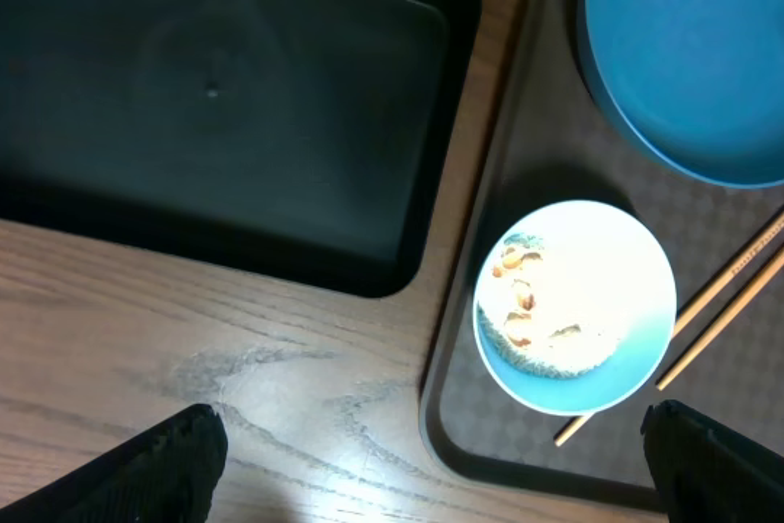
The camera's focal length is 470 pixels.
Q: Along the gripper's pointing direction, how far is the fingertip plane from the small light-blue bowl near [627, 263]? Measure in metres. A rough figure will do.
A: 0.18 m or so.
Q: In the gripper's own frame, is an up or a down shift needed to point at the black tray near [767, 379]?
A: It's down.
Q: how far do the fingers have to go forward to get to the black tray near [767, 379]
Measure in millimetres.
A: About 195 mm, forward only.
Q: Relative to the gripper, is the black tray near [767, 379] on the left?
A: no
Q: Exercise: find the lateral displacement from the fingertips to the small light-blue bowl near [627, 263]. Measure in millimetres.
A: I'd say 118 mm right.
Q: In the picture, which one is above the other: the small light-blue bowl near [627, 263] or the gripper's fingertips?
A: The small light-blue bowl near [627, 263] appears above the gripper's fingertips in the picture.
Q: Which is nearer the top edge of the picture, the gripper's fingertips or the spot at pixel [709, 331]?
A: The spot at pixel [709, 331] is closer to the top edge than the gripper's fingertips.
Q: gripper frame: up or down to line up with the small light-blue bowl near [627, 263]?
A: Move down.
